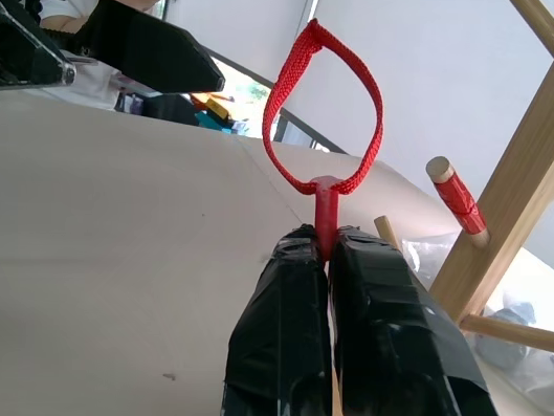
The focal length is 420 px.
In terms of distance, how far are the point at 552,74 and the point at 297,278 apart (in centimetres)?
14.8

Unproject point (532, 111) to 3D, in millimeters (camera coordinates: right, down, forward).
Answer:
(102, -38, 162)

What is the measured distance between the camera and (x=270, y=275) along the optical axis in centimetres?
7.2

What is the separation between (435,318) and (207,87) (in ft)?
0.428

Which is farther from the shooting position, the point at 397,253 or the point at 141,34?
the point at 141,34

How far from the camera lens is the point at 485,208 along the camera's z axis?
0.174 meters

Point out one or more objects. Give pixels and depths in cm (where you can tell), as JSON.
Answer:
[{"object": "red keychain", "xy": [324, 114]}, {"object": "red tape", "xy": [455, 193], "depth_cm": 14.8}]

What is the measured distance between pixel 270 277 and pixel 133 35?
0.142 metres

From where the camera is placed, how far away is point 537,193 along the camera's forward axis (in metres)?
0.159

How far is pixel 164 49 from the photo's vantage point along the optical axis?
16.7 cm

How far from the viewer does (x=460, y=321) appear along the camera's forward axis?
7.28 inches

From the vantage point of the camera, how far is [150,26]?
168 mm

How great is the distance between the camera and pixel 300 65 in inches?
3.79

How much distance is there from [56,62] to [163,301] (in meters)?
0.199

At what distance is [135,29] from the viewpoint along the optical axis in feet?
0.558

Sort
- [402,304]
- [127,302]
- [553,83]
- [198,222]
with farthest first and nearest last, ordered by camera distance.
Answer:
[198,222]
[127,302]
[553,83]
[402,304]

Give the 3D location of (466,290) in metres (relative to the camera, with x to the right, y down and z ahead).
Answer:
(0.083, 0.036, 0.180)

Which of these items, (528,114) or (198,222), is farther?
(198,222)
